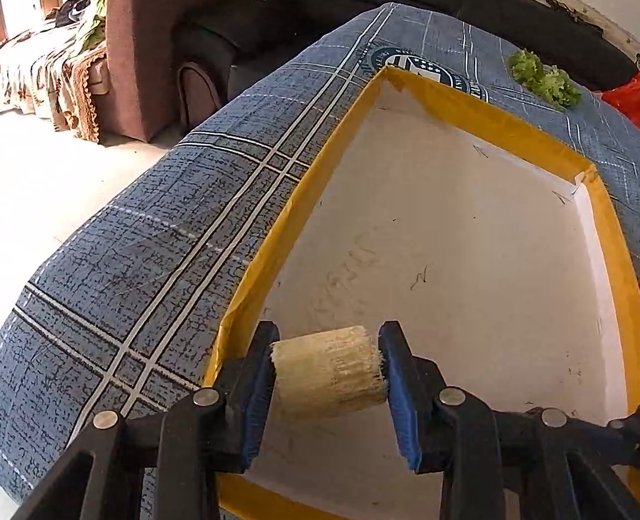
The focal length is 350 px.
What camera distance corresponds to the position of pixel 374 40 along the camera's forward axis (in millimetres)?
377

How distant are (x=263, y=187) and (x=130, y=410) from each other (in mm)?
144

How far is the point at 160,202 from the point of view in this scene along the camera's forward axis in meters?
0.181

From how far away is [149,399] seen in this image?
125mm

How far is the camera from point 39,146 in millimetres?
1220

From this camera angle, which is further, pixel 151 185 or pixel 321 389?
pixel 151 185

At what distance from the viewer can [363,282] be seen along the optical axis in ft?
0.586

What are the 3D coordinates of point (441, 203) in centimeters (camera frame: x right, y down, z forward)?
(8.4, -3.8, 22.5)

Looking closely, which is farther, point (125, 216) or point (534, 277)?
point (534, 277)

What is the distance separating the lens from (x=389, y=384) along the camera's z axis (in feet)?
0.327

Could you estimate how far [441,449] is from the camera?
65mm

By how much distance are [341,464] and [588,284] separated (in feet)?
0.734

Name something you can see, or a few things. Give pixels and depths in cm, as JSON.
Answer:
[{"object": "yellow-rimmed white tray", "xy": [612, 223], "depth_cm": 20.1}]

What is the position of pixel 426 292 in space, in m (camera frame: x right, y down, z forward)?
(0.058, 0.018, 0.182)

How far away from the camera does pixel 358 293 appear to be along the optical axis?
0.174 meters

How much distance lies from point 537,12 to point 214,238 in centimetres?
162.7

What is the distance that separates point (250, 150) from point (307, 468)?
18.8 cm

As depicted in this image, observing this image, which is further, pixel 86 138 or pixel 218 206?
pixel 86 138
